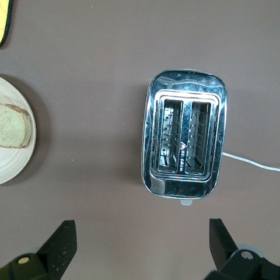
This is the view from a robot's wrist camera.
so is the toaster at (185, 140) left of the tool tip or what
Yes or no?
no
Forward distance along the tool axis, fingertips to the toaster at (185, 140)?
268 millimetres
